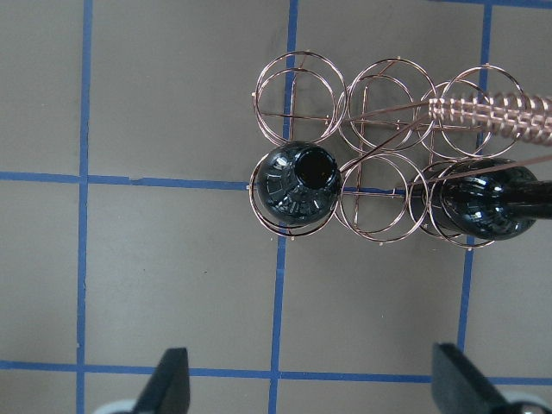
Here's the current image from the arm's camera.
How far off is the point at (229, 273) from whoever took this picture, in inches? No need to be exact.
20 in
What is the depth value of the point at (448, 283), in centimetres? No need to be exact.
51 cm
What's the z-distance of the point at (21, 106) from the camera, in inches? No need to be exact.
19 in
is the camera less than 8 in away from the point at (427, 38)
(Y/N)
N
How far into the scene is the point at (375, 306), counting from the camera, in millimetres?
506 mm
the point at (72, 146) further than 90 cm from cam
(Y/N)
N
